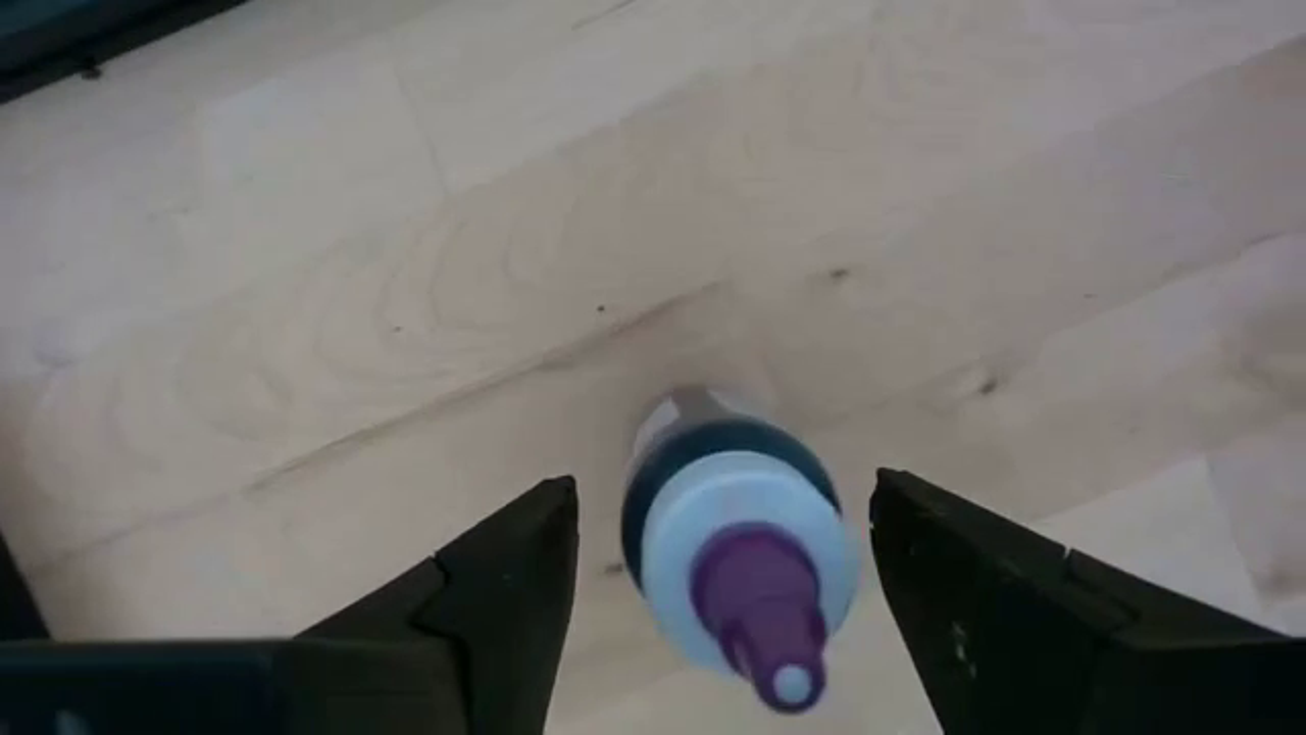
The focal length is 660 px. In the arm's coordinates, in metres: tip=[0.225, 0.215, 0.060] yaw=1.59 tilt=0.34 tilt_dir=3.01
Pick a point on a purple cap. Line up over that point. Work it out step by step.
Purple cap: pixel (756, 572)
Going straight down, the gripper lands at: (719, 489)
Offset right in the picture: about 0.000 m
Offset up in the picture: about -0.003 m
Picture right, in the arm's axes = (cos(yaw), sin(yaw)) = (cos(1.59), sin(1.59)) = (-0.019, 1.000)
Picture up, in the arm's axes = (-sin(yaw), cos(yaw)) = (-1.000, -0.019)
Move = offset right * picture right + offset up * picture up = 0.000 * (-0.019, 1.000) + (-0.003) * (-1.000, -0.019) = (0.003, 0.000) m
Target = tip + move = (0.225, 0.215) + (0.003, 0.000) = (0.228, 0.215) m
Length of the move = sqrt(0.003^2 + 0.000^2) = 0.003 m
Lined up already (within 0.02 m)? 0.003 < 0.02, so yes
